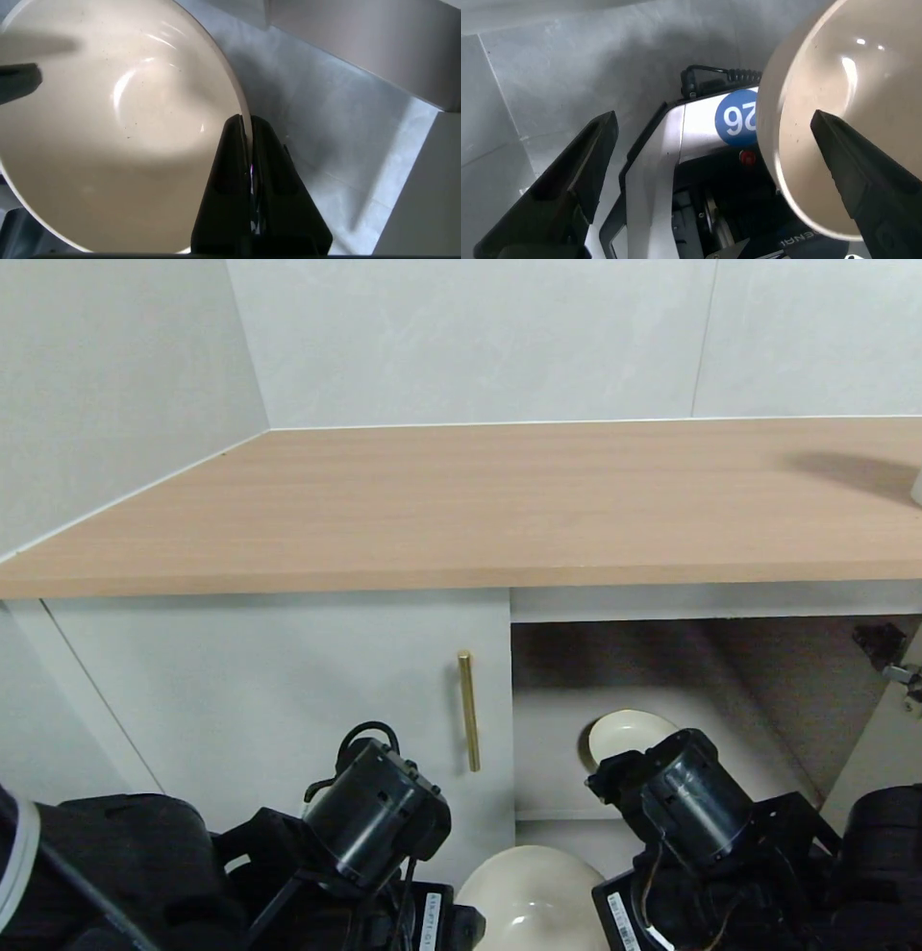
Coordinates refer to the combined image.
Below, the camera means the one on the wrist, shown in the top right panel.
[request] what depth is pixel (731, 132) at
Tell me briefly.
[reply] Somewhere near 444 mm.
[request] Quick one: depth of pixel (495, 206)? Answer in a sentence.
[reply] The camera is 511 mm from pixel (495, 206).
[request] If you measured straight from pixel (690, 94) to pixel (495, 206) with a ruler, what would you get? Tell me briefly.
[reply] About 443 mm, straight-line.
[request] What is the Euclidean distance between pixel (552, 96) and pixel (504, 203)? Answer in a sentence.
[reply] It's about 247 mm.
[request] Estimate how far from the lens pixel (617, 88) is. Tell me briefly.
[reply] Depth: 623 mm.
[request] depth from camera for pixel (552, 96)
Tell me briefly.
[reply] Approximately 601 mm.
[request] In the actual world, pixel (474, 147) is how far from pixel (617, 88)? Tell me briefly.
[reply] Close to 297 mm.
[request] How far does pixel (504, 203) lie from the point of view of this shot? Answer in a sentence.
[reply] I'd estimate 536 mm.
